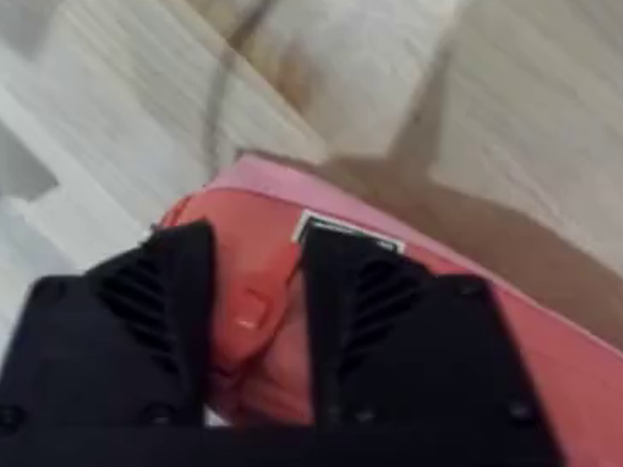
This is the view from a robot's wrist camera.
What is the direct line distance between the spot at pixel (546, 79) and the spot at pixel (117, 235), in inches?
Around 7.5in
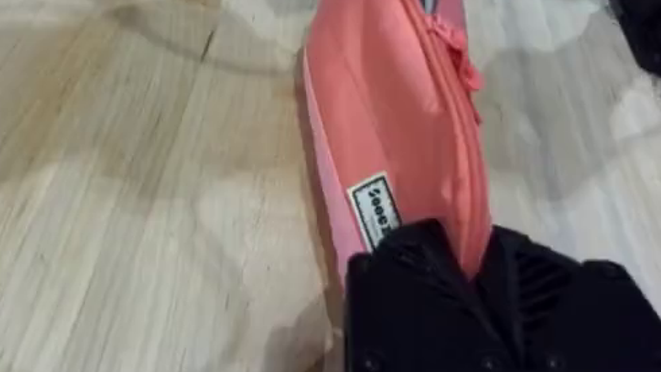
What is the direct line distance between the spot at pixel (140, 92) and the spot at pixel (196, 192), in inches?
Around 2.7in
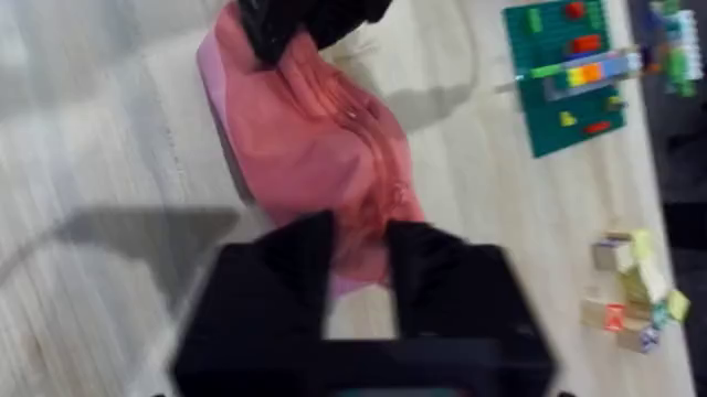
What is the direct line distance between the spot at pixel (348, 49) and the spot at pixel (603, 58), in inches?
Around 9.8in
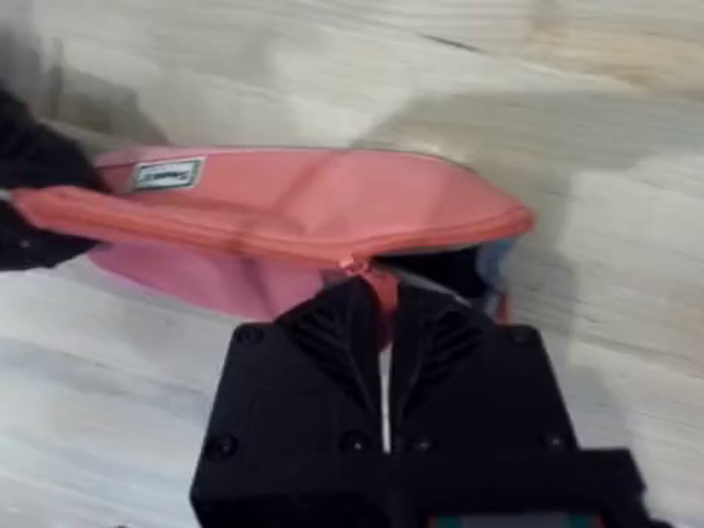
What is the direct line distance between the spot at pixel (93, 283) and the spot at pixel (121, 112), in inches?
Around 4.1in
